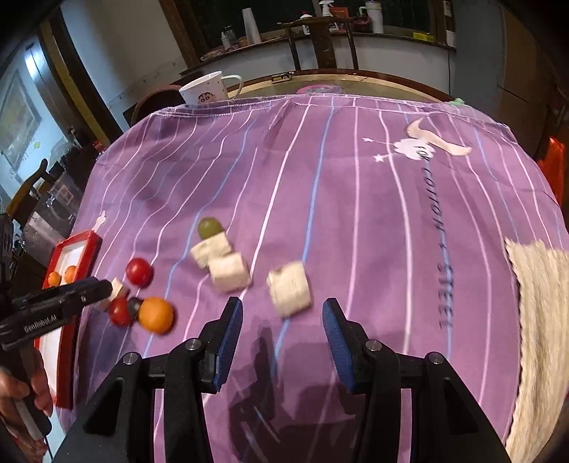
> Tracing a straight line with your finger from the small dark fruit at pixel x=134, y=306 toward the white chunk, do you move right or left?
right
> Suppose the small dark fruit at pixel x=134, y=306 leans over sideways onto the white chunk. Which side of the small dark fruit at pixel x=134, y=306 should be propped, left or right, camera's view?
right
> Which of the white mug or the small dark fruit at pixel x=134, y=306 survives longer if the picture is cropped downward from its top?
the small dark fruit
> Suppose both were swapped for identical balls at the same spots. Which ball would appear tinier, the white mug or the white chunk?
the white mug
